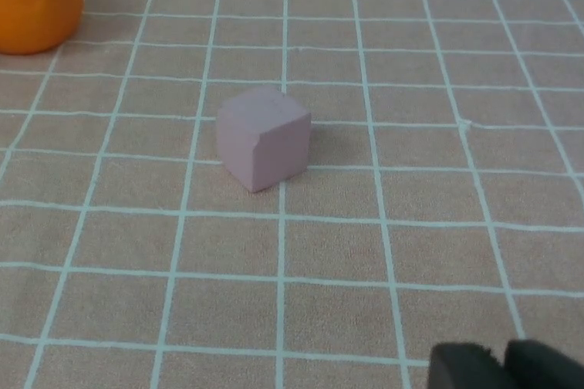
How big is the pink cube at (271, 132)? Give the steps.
Actual span ≈ 5.0 cm
Edges: (219, 156), (310, 116)
Span in the image = √((310 − 219)² + (156 − 116)²) = 99 px
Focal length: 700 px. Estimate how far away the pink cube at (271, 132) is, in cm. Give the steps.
Depth = focal length × actual span / span in the image = 700 × 5.0 / 99 = 35.4 cm
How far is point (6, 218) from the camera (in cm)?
34.5
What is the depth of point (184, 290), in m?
0.305
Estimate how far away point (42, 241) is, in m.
0.333
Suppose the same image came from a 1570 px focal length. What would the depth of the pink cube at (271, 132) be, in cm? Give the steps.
Depth = focal length × actual span / span in the image = 1570 × 5.0 / 99 = 79.3 cm
